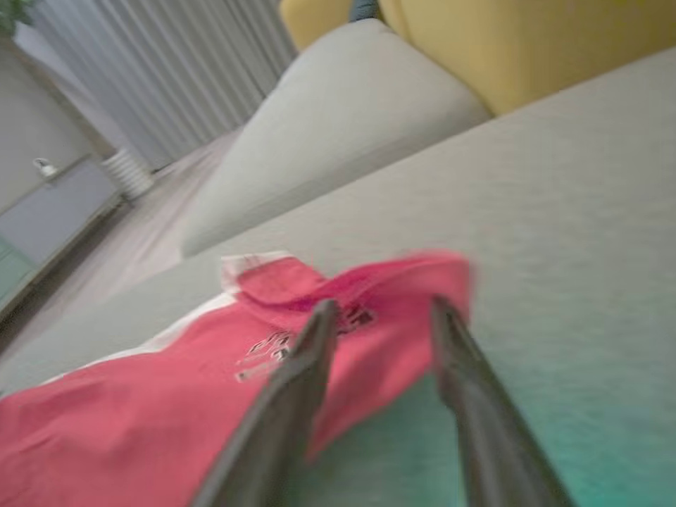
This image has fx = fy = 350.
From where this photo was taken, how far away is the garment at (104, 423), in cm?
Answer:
Around 14.7 centimetres
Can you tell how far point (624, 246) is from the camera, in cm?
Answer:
Around 13.2 centimetres
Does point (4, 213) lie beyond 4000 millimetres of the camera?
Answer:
No
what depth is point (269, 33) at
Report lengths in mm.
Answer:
Around 3281 millimetres
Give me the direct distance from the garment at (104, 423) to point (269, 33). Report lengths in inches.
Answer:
Around 147.9 inches
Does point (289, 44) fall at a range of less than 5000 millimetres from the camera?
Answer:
Yes
